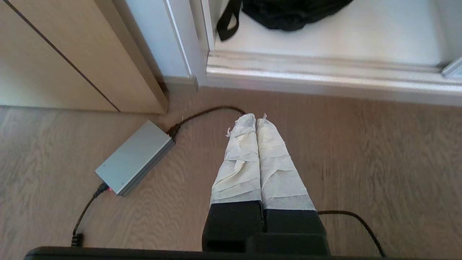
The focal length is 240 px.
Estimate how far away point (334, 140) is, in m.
0.732
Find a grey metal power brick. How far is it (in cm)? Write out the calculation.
Pixel: (135, 157)
Edge pixels: (107, 185), (163, 131)
Apparent size = sqrt((163 - 107)**2 + (185 - 131)**2) = 78 px
True size ~ 21.1 cm
Distance from the camera = focal length * true size / apparent size = 240 * 21.1 / 78 = 64.9 cm
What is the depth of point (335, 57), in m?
0.762
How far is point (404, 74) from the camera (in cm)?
73.3
